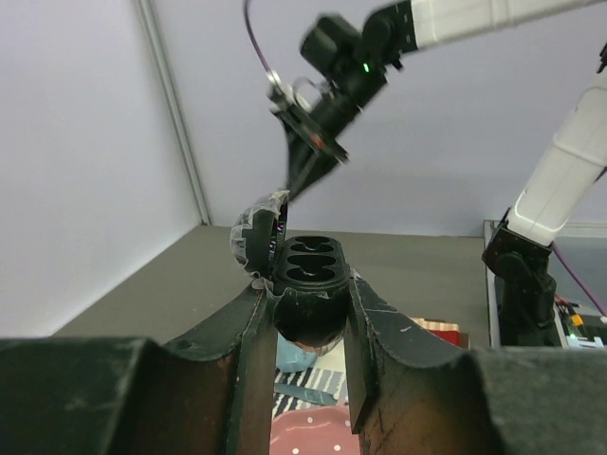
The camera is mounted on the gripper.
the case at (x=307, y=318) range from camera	0.105 meters.
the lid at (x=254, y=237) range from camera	0.105 meters.
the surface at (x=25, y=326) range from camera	0.645 meters.
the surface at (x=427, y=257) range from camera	0.707 meters.
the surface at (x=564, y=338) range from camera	0.484 meters.
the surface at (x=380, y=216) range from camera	0.874 meters.
